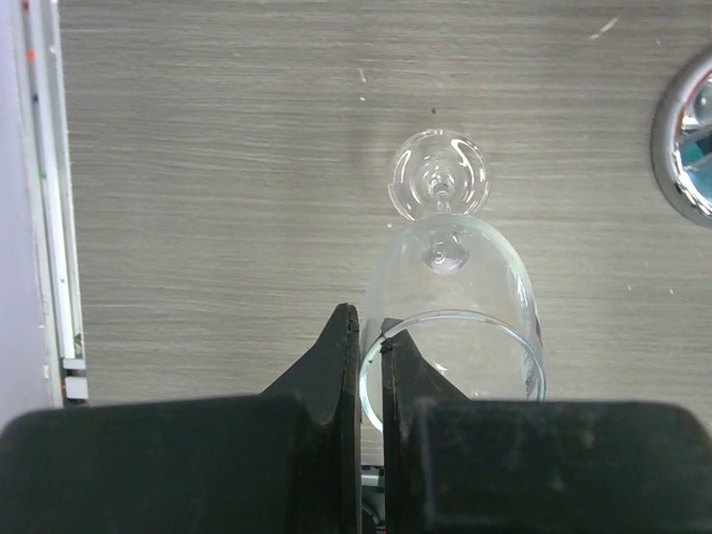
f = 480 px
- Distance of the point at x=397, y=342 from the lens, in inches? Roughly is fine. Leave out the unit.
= 5
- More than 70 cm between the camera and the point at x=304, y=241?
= no
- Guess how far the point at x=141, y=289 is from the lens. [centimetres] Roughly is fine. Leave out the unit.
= 43
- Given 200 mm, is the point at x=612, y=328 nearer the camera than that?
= no
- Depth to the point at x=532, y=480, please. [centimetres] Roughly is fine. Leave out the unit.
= 3
